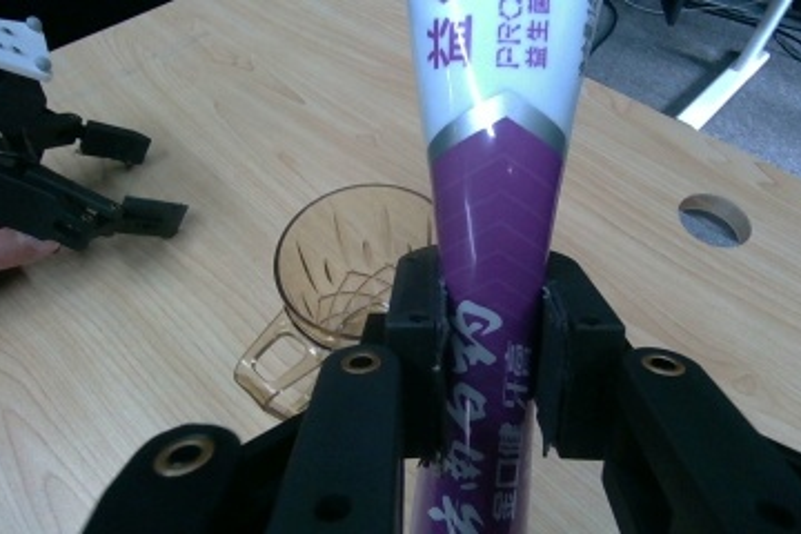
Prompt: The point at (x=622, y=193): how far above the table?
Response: approx. 0 millimetres

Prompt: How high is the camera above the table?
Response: approx. 260 millimetres

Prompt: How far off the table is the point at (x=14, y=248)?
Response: approx. 39 millimetres

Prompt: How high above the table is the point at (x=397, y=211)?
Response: approx. 85 millimetres

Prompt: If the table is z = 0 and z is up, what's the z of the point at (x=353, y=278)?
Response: approx. 34 millimetres

